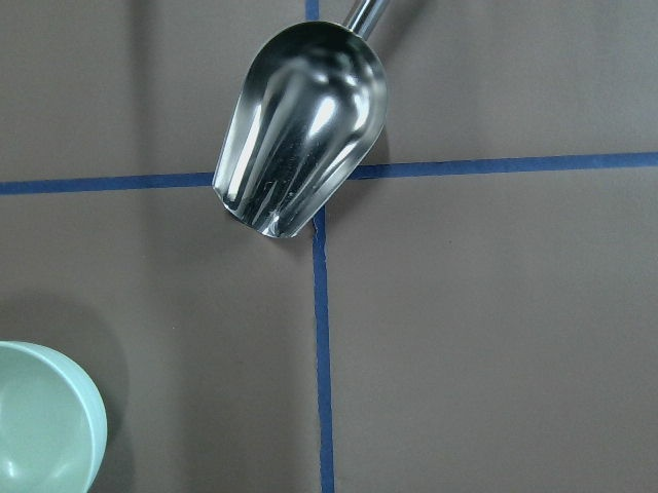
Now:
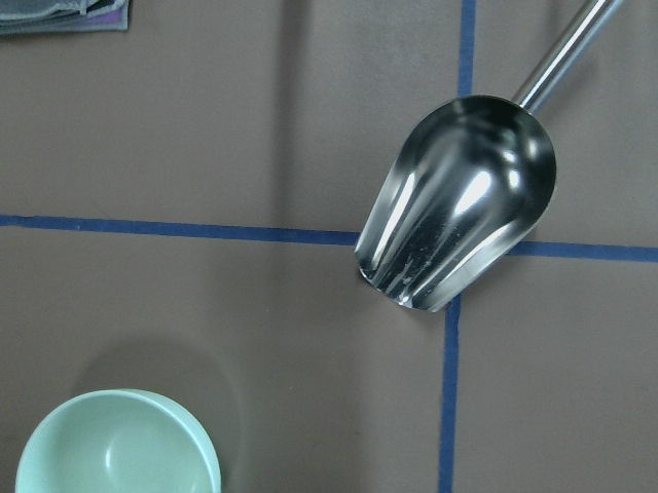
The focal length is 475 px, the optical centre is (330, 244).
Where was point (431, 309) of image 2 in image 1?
[291, 235]
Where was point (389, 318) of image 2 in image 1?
[259, 251]
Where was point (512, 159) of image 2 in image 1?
[351, 83]
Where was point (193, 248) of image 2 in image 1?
[64, 201]
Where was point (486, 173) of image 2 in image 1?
[330, 98]
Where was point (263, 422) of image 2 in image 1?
[149, 363]
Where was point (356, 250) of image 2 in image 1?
[217, 184]
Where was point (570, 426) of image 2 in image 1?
[434, 333]
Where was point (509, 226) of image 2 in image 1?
[354, 147]
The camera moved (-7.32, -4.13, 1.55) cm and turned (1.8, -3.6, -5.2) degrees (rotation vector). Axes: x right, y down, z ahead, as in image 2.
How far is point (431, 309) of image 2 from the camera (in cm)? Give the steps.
In image 1: (291, 235)
Lens distortion: small
With the camera's turn undone = (291, 235) rotated by (-1.8, 3.6, 5.2) degrees = (321, 248)
Shift in x = 321 - 431 = -110 px
Pixels from centre = 321 - 330 = -9 px
Depth = (focal length * move right - pixels from centre * move ahead) / shift = (475 * (-7.32) - (-9) * 1.55) / (-110) = (-3477 - (-13.95)) / (-110) = -3463.05 / (-110) = 31.5 cm
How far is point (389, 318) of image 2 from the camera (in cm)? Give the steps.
In image 1: (259, 251)
Lens distortion: small
With the camera's turn undone = (259, 251) rotated by (-1.8, 3.6, 5.2) degrees = (288, 261)
Shift in x = 288 - 389 = -101 px
Pixels from centre = 288 - 330 = -42 px
Depth = (focal length * move right - pixels from centre * move ahead) / shift = (475 * (-7.32) - (-42) * 1.55) / (-101) = (-3477 - (-65.1)) / (-101) = -3411.9 / (-101) = 33.8 cm
